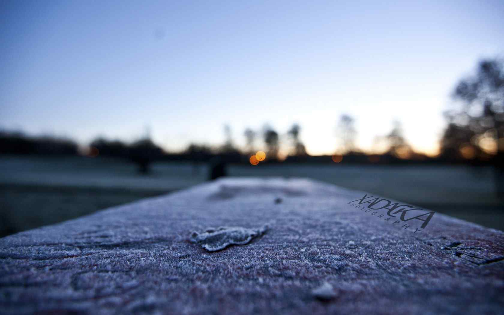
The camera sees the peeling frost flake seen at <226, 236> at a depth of 0.151 metres.
